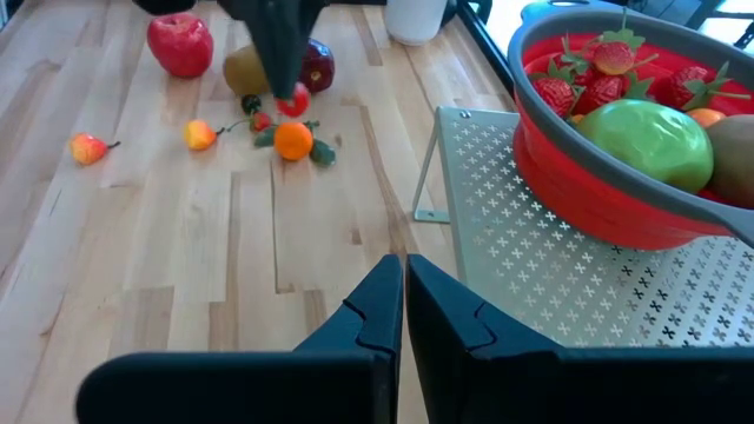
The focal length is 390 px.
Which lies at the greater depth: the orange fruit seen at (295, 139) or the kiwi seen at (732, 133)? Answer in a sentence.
Of the orange fruit seen at (295, 139) and the kiwi seen at (732, 133), the more remote from the camera is the orange fruit.
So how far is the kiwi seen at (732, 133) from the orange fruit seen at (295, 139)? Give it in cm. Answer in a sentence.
The actual distance between the kiwi seen at (732, 133) and the orange fruit seen at (295, 139) is close to 36.1 cm.
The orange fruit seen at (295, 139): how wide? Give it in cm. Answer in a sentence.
The span of the orange fruit seen at (295, 139) from edge to edge is 4.3 cm.
